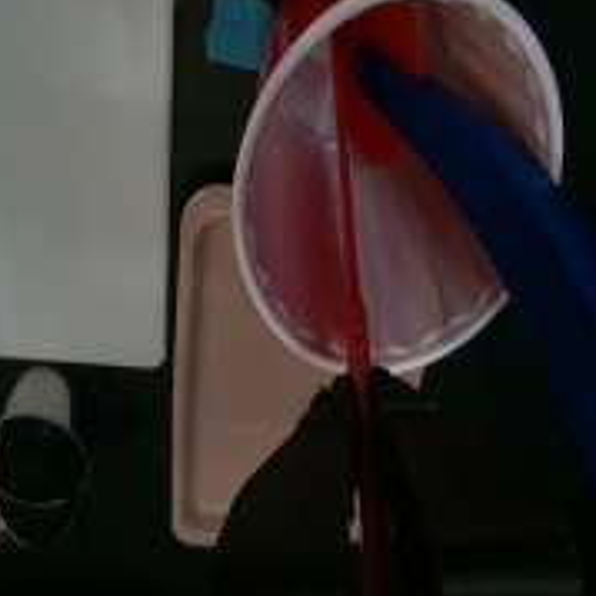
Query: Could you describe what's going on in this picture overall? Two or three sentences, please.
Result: A dark gripper is holding a thin red handle or stick that reaches into a container with a white rim, and a curved blue handle reaches into it as well. Below the container is a pale pinkish tray on a dark surface. A flat white board or sheet lies to the left, with a scrap of blue material near the top.
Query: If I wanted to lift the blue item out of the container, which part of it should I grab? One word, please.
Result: Handle
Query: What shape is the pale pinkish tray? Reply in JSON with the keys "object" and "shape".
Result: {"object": "tray", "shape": "rectangle with rounded corners"}
Query: what depth is the point at 357,344 at
Give it in cm. Digits only.
Result: 13.6
Query: What's the camera-distance offset of point 381,248 beyond point 387,484? Give it in cm. Digits only.
Result: 9.6
